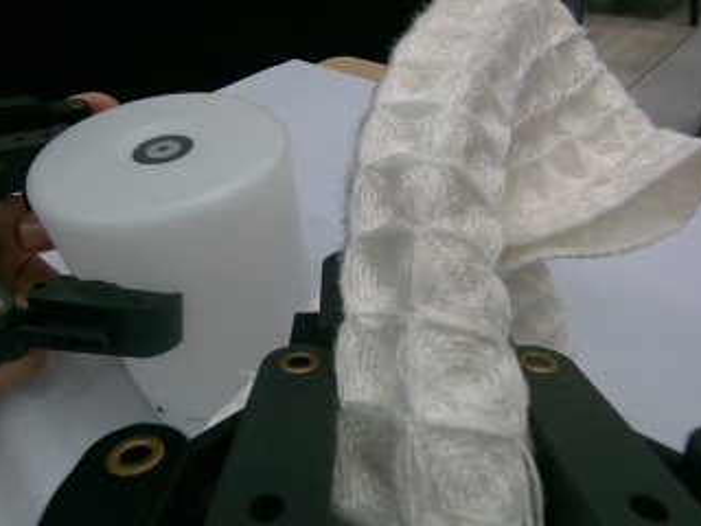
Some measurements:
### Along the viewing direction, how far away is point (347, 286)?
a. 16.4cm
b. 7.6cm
b

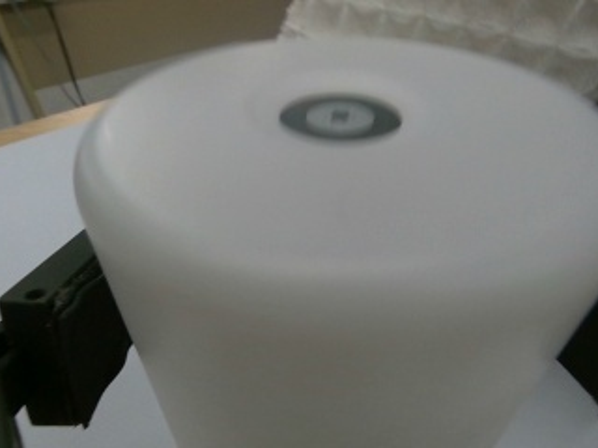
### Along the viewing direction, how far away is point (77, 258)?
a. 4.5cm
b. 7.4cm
b

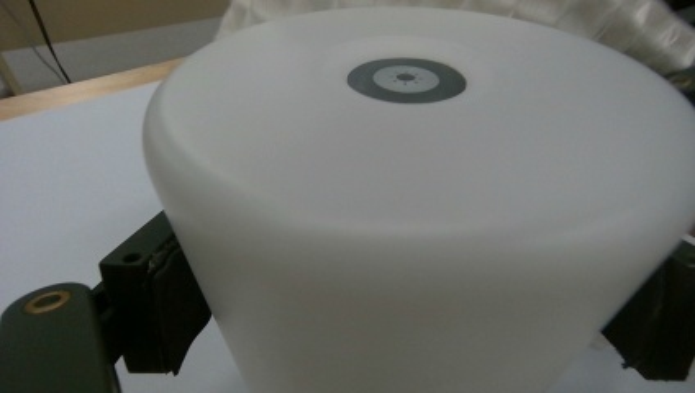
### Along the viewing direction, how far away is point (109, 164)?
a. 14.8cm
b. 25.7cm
b

